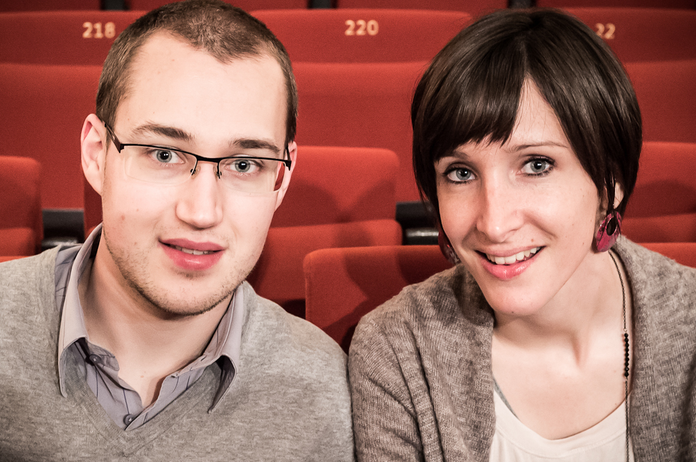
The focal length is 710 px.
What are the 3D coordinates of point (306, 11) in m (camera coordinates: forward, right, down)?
(1.06, -0.06, -0.33)

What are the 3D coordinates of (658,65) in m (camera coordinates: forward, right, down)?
(0.98, 0.42, -0.22)

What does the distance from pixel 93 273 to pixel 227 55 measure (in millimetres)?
183

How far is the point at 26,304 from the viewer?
455 millimetres

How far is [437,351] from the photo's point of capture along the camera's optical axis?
51 cm

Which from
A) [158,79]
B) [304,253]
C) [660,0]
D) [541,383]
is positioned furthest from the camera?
[660,0]

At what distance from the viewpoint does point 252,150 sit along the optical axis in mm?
448

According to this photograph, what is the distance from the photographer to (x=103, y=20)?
3.48 feet

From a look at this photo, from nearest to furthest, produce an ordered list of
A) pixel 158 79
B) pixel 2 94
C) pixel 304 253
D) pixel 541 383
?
pixel 158 79, pixel 541 383, pixel 304 253, pixel 2 94

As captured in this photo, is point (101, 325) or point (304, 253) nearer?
point (101, 325)

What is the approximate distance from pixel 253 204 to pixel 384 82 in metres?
0.48

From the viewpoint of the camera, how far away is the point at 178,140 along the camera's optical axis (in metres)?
0.43

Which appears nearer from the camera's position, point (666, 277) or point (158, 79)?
point (158, 79)

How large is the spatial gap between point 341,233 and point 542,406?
26 centimetres

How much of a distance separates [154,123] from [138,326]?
14cm

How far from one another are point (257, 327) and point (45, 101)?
0.51 metres

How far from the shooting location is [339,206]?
2.29ft

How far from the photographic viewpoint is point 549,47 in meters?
0.46

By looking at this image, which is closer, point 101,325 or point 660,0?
point 101,325

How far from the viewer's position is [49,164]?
34.0 inches

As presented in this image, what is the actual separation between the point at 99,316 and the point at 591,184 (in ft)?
1.12

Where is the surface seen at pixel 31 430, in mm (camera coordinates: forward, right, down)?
(430, -198, 125)

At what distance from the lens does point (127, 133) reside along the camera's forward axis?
0.44 m
